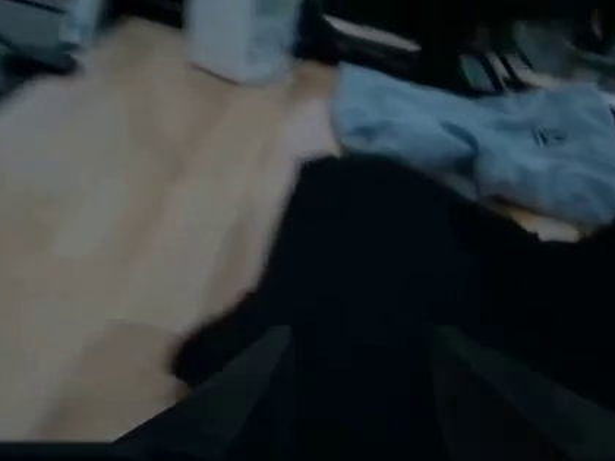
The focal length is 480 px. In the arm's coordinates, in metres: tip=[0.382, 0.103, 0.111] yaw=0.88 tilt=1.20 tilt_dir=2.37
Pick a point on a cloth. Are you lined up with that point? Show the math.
Cloth: at (529, 148)
Going straight down, the gripper lands: below the image
Gap right in the image ≈ 0.210 m
Gap up in the image ≈ 0.338 m
Image right, in the arm's axes = (cos(yaw), sin(yaw)) = (cos(0.88), sin(0.88)) = (0.637, 0.771)
Image up, in the arm's axes = (-sin(yaw), cos(yaw)) = (-0.771, 0.637)
Move = gap right · image right + gap up · image up = 0.210 · (0.637, 0.771) + 0.338 · (-0.771, 0.637) = (-0.127, 0.377) m
Goal = tip + move = (0.382, 0.103) + (-0.127, 0.377) = (0.255, 0.480) m
Distance to move = √((-0.127)² + 0.377²) = 0.398 m
Lined up (within 0.02 m)? 0.398 ≥ 0.02, so no
